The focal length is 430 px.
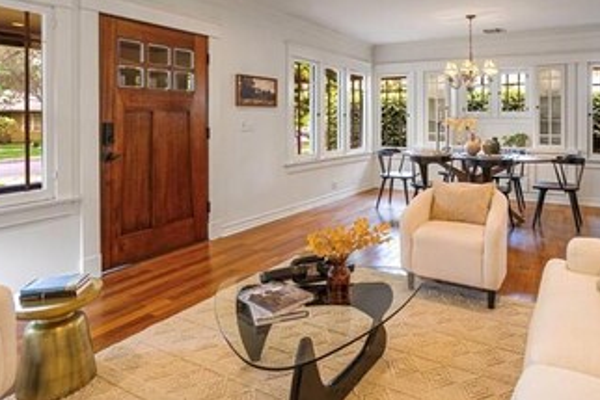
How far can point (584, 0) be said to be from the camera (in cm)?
414

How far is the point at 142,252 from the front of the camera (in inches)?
165

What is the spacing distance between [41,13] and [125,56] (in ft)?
2.22

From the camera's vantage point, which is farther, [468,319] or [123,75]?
[123,75]

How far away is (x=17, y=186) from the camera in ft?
11.2

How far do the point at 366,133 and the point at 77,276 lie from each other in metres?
5.82

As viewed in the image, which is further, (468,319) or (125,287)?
(125,287)

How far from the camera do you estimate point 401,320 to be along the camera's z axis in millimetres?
2752

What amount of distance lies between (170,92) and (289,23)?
80.3 inches

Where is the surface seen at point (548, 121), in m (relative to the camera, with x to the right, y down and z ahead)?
(3.77, -1.18, 5.93)

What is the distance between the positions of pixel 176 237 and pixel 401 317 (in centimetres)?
249

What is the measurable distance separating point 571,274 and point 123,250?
11.3ft

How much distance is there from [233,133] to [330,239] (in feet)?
10.0

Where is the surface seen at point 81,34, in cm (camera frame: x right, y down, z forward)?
(-167, -133, 348)

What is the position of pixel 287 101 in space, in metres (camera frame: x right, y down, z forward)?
(-0.12, -1.33, 5.60)

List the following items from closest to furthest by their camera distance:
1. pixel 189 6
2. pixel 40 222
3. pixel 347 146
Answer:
pixel 40 222 < pixel 189 6 < pixel 347 146

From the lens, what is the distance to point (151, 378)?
2.41 m

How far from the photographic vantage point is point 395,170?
7515mm

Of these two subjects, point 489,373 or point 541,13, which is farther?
point 541,13

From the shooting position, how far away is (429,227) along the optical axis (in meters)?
3.04

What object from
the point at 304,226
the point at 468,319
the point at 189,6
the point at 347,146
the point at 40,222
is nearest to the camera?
the point at 468,319

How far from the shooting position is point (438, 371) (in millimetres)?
2241

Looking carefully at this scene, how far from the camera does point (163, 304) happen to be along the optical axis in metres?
3.30
